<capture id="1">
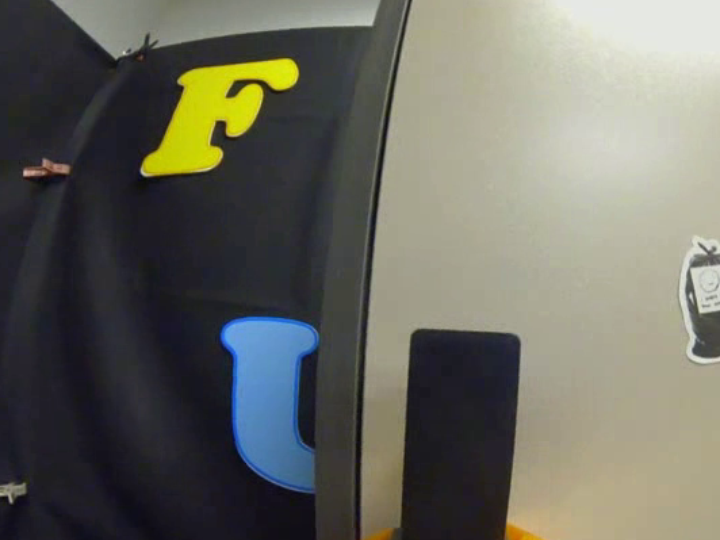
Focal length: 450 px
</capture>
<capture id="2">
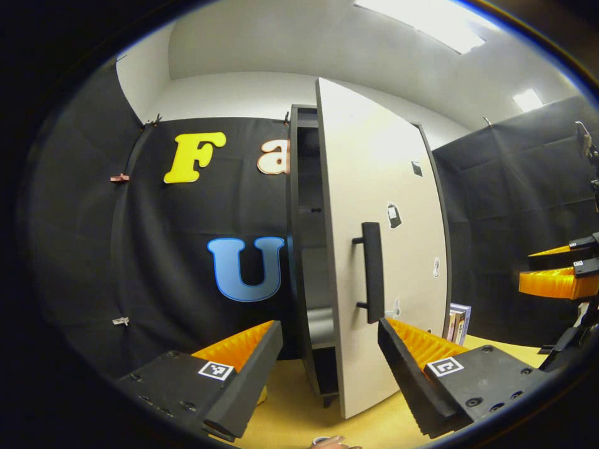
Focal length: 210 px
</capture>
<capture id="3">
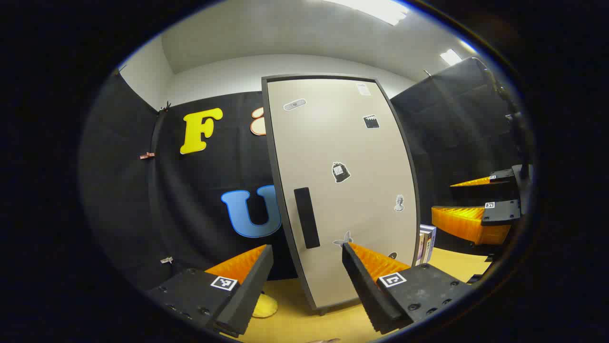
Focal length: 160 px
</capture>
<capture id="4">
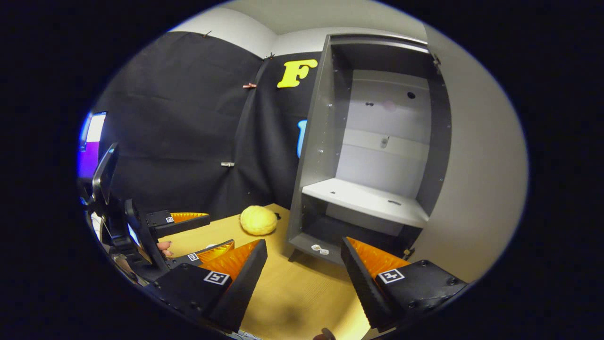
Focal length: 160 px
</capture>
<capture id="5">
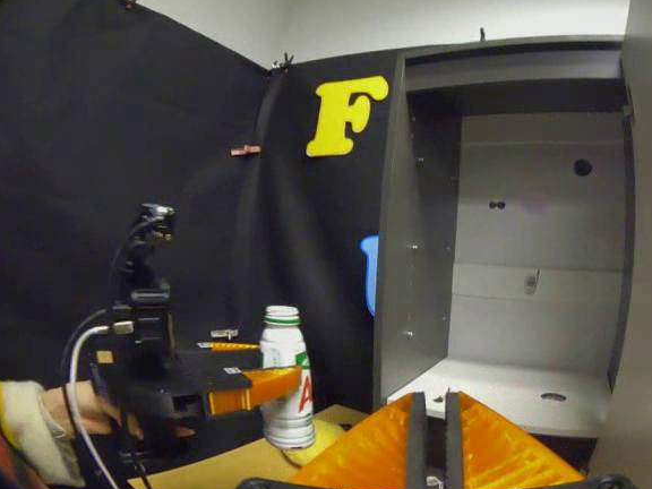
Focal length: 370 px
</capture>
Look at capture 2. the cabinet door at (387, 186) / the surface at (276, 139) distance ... 82.6 cm
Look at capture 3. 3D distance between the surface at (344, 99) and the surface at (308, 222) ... 38.1 cm
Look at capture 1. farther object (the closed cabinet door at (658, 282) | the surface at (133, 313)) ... The surface at (133, 313)
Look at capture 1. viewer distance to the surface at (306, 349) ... 61.9 cm
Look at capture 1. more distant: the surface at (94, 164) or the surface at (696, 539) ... The surface at (94, 164)
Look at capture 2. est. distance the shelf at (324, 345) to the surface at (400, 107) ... 212.7 cm
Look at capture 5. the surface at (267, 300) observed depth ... 121.5 cm
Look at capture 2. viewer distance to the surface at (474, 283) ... 84.6 cm
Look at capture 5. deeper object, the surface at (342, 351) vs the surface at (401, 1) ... The surface at (401, 1)
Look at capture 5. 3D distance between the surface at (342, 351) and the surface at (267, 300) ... 33.1 cm
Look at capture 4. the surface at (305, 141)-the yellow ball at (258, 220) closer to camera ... The surface at (305, 141)
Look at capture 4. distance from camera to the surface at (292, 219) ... 42.1 cm
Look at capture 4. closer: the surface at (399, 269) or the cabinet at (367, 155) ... The surface at (399, 269)
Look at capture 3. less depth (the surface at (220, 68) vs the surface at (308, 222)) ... The surface at (308, 222)
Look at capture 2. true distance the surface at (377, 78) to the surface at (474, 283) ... 216.3 cm
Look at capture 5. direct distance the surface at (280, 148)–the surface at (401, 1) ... 101.1 cm
